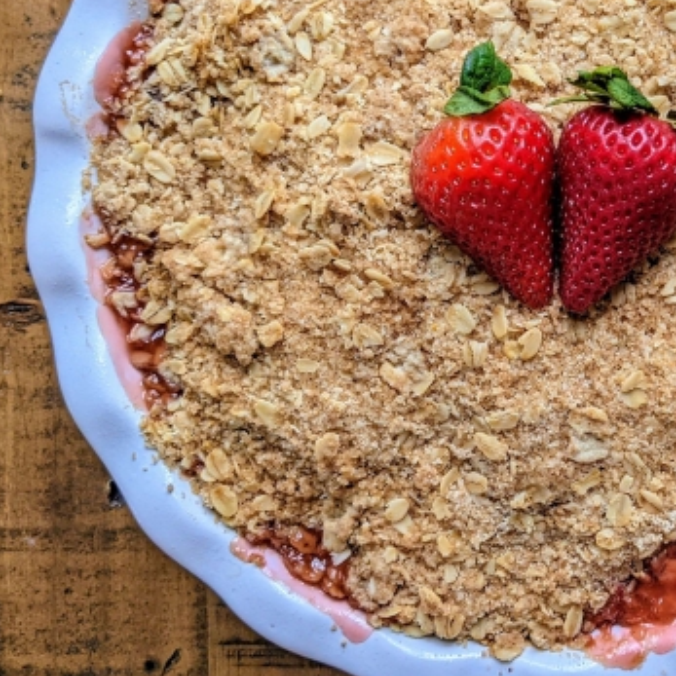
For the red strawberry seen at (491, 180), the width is 3.7 cm.
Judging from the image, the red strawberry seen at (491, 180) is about 6.7 cm long.
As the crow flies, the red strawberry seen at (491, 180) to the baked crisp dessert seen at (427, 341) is 5.2 cm.
